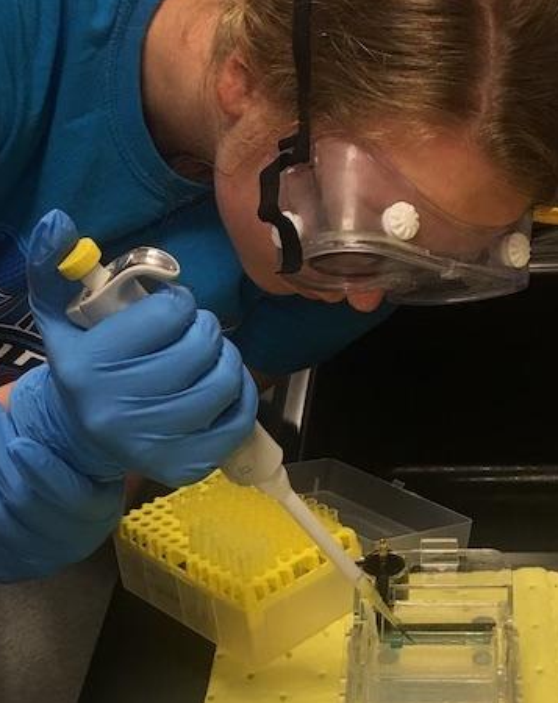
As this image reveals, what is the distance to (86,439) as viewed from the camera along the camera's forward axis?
30.9 inches

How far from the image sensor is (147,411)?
774 mm

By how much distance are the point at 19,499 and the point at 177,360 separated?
15 centimetres

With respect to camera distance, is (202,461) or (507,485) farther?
(507,485)

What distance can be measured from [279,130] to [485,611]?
1.23 feet

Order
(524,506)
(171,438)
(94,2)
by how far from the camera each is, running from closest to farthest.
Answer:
(171,438) → (94,2) → (524,506)

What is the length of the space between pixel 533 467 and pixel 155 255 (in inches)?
29.2

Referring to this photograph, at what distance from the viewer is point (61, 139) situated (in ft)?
3.27

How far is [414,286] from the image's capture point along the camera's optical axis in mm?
899

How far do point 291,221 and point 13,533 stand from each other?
29 centimetres

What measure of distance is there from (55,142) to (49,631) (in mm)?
424

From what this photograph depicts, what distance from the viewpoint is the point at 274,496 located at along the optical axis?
0.85 metres

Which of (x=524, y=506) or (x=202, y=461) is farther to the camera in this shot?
(x=524, y=506)

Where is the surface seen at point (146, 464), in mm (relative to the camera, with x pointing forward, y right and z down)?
(792, -87, 74)

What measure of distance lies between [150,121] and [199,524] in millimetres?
340

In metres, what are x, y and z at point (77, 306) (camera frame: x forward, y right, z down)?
(0.78, -0.13, -0.03)

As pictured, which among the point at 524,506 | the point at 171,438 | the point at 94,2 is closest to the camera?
the point at 171,438

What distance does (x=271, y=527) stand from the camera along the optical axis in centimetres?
95

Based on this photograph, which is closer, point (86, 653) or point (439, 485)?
point (86, 653)

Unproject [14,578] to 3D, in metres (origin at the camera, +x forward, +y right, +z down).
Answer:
(0.90, -0.20, 0.17)

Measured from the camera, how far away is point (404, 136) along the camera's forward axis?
784mm

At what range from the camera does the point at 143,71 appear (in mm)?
997

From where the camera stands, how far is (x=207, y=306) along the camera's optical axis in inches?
43.4
